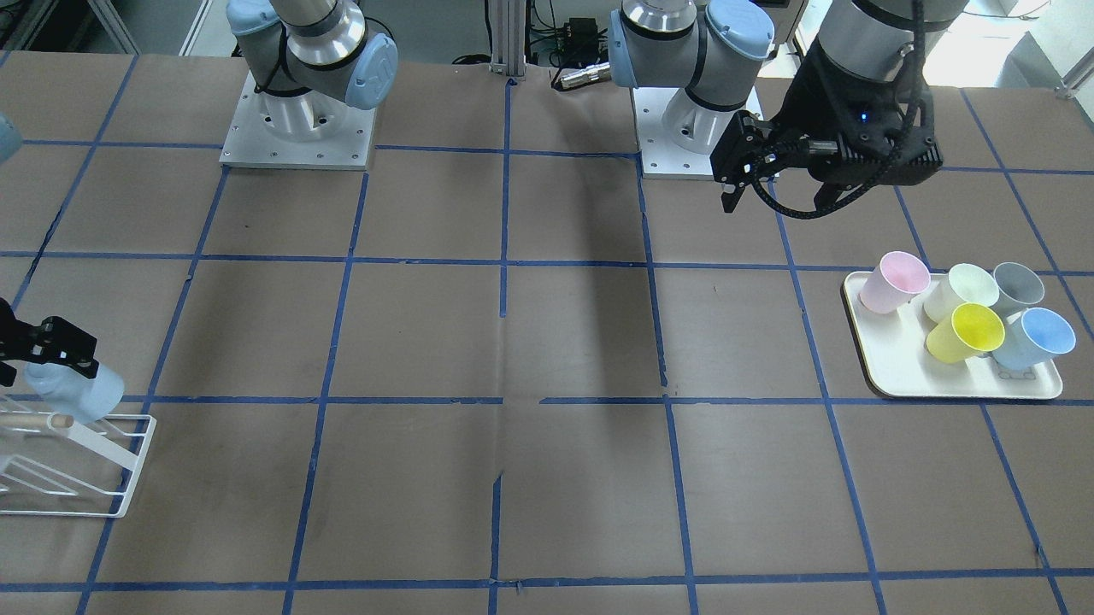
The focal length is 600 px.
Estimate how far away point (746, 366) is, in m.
0.899
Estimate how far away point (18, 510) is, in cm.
74.5
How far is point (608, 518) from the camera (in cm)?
77.8
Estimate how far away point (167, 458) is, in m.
0.794
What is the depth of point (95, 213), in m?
0.986
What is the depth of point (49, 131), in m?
1.065
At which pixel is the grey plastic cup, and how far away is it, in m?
(1020, 289), 0.925 m
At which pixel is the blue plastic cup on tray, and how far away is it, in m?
(1031, 342), 0.861 m
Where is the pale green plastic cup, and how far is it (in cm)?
(969, 284), 92.3 cm
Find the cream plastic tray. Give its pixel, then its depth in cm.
(896, 359), 91.0 cm
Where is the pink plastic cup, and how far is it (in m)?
(898, 276), 0.940 m
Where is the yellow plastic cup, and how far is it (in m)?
(973, 328), 0.891 m
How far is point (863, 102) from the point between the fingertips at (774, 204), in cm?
16.1
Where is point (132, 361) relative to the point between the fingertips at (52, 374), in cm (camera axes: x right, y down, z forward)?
-2.6, -0.1, 16.8
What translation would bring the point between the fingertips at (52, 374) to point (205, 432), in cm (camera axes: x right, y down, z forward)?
10.7, 9.2, 12.2
